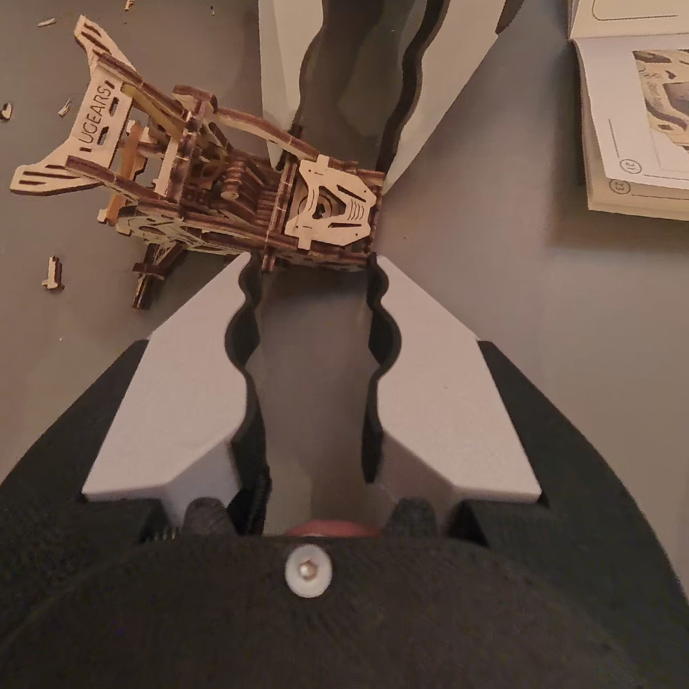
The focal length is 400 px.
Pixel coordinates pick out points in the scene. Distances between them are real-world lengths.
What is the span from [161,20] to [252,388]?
9.11 inches

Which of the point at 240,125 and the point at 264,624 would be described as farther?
the point at 240,125

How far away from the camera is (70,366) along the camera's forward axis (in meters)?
0.17

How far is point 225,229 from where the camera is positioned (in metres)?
0.12

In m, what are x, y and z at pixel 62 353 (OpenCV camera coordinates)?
(-0.124, 0.003, 0.169)

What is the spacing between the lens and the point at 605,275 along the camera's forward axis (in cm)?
14.8

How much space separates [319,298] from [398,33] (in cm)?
13.2

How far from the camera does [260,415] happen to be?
0.461 ft

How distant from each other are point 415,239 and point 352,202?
3.3 cm

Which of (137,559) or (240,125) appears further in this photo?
(240,125)

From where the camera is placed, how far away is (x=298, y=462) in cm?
15.1

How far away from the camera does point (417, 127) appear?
0.14 m

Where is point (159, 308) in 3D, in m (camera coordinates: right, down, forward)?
(-0.080, -0.017, 0.167)

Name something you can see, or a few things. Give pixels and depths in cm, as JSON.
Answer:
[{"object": "grey counter", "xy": [560, 333], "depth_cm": 14.7}]

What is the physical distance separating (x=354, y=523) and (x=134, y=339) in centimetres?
11.3

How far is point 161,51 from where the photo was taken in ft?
0.62

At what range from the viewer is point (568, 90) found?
159mm
